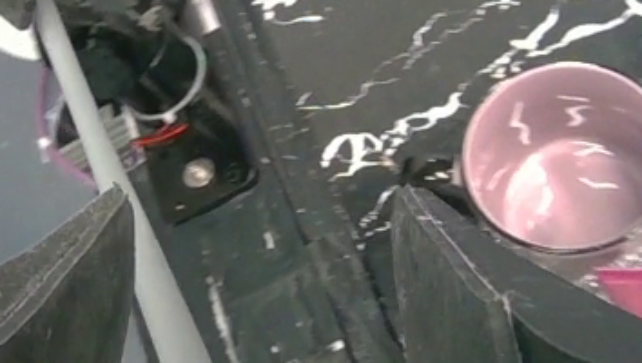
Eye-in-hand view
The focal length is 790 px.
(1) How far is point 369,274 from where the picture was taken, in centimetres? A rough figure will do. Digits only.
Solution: 45
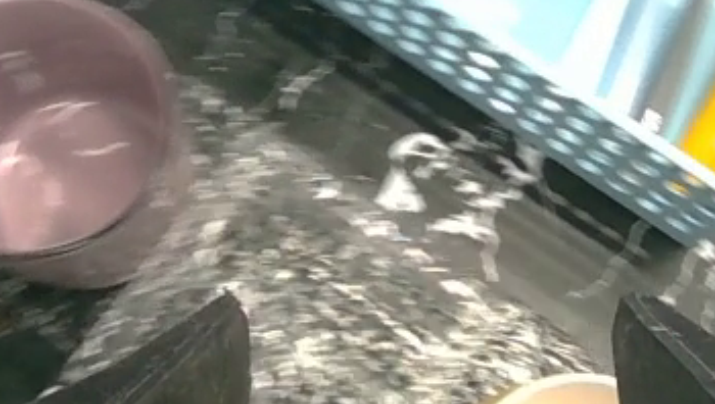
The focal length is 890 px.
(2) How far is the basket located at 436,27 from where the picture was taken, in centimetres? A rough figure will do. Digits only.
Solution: 33
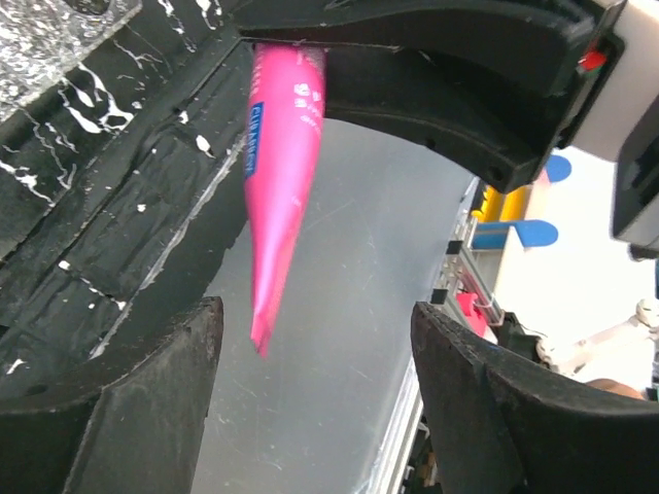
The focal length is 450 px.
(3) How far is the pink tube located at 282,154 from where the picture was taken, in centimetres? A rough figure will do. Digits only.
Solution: 15
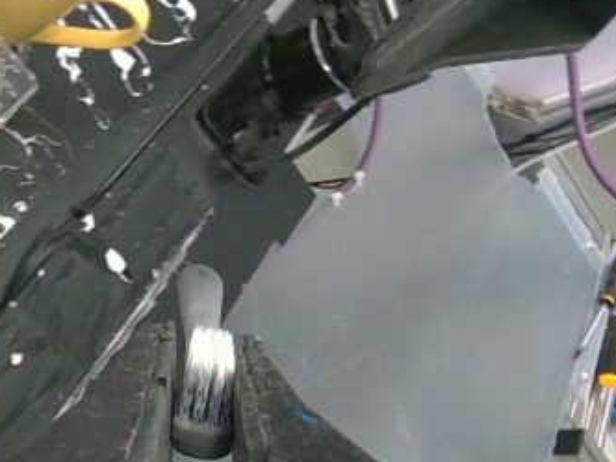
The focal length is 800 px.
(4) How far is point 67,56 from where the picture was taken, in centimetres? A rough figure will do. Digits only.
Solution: 49
